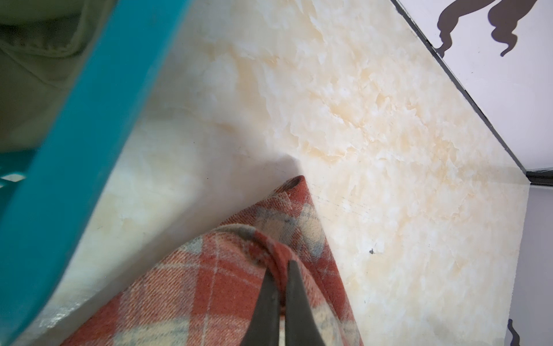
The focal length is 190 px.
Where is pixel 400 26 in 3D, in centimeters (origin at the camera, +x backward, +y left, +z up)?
(-25.9, -16.5, 17.7)

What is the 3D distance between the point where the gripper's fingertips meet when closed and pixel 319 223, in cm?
10.1

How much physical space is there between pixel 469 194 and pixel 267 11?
451 mm

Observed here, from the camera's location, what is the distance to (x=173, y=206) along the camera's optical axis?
145 millimetres

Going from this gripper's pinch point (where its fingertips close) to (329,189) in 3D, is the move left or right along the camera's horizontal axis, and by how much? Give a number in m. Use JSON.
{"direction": "right", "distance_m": 0.057}

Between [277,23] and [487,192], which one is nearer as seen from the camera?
[277,23]

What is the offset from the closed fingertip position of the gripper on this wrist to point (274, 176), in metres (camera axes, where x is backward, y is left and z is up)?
(-0.086, 0.004, 0.042)

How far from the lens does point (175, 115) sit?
144mm

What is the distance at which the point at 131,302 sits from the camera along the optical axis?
12.2 cm

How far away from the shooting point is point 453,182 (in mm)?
332

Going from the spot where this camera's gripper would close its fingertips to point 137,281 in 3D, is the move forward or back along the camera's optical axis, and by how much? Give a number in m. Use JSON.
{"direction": "forward", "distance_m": 0.029}

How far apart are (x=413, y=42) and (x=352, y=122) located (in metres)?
0.164

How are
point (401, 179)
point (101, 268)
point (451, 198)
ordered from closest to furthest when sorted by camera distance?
point (101, 268) → point (401, 179) → point (451, 198)

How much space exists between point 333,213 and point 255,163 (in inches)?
4.16

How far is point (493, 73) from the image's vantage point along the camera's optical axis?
343 mm

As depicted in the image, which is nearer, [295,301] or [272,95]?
[295,301]

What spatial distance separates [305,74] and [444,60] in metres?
0.317

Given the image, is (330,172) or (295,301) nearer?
(295,301)

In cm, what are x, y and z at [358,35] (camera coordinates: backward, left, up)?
(-22.4, -9.4, 14.3)

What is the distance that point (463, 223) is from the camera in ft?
1.158

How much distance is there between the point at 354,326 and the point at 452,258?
0.838 feet

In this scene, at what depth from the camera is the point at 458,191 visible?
13.40 inches

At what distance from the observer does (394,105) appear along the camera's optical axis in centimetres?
25.6

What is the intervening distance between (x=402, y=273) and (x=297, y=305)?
0.937 ft

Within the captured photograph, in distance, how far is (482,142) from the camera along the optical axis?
382mm

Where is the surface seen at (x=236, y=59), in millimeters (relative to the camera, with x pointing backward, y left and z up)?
(-163, 35, 85)

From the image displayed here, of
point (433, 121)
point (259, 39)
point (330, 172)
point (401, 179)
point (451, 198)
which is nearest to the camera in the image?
point (259, 39)
